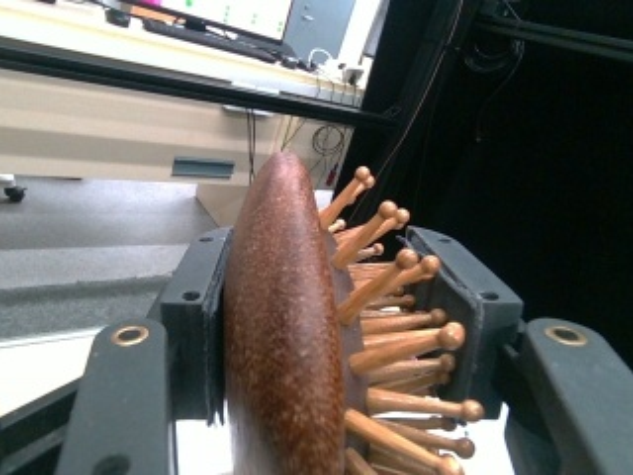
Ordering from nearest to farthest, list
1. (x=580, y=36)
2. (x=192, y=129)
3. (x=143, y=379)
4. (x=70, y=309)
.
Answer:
(x=143, y=379)
(x=580, y=36)
(x=70, y=309)
(x=192, y=129)

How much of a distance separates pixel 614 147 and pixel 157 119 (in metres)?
1.17

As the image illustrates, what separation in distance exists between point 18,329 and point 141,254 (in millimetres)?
500

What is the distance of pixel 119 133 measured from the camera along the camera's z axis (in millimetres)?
1183

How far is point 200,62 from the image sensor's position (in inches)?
46.42

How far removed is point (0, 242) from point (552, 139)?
1.66 m

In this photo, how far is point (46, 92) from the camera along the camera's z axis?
102.4 cm

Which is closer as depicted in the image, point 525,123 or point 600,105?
point 600,105

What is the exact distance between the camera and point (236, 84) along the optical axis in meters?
1.28

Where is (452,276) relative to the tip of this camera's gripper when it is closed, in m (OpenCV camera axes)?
(0.029, 0.001, -0.022)

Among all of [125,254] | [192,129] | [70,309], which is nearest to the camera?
[70,309]

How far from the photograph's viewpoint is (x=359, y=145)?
1329mm

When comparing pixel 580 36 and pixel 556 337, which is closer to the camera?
pixel 556 337

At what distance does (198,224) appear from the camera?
1.81 m

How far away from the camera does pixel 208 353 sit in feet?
0.26

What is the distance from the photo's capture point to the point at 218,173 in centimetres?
143.6

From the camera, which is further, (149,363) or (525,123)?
(525,123)

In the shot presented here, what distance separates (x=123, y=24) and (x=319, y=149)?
74.8cm

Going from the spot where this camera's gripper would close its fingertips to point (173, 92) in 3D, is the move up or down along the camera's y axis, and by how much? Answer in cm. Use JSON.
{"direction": "up", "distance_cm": 31.5}

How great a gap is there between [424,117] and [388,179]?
0.661ft

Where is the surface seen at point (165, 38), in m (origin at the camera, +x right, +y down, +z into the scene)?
(-0.431, -0.566, 1.180)

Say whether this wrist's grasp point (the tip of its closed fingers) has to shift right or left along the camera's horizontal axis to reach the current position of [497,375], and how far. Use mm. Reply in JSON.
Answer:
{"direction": "right", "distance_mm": 34}

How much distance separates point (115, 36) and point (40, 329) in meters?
0.79

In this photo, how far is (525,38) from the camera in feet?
3.70

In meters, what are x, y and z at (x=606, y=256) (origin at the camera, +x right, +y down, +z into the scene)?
(0.688, 0.045, 1.084)

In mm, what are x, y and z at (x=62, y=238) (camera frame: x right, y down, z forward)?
(-891, 3, 1425)

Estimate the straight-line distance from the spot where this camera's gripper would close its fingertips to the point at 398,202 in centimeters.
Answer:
130.3
